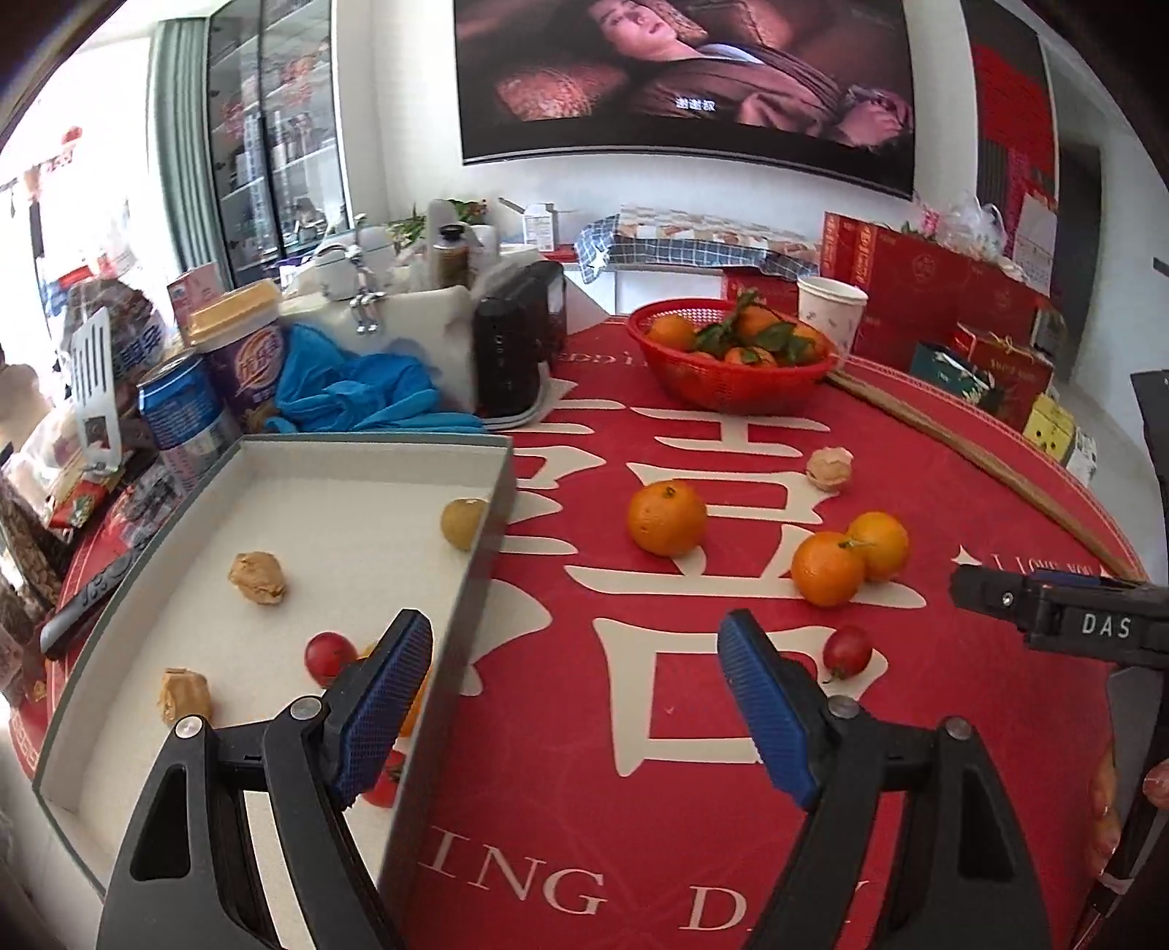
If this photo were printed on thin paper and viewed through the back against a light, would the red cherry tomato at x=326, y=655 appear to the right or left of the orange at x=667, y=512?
Right.
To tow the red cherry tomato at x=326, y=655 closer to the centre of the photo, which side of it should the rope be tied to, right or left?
Right.
